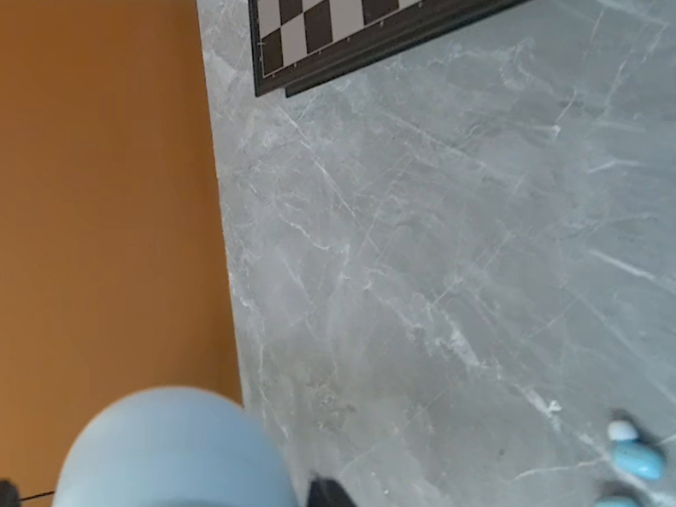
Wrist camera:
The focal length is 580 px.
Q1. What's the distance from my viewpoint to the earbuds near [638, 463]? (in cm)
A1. 36.0 cm

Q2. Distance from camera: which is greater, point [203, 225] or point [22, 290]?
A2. point [203, 225]

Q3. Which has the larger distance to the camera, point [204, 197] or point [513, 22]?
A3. point [204, 197]

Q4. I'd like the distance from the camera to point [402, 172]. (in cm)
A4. 47.7 cm

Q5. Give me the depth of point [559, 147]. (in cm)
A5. 38.2 cm

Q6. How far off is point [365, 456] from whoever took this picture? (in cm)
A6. 54.8 cm

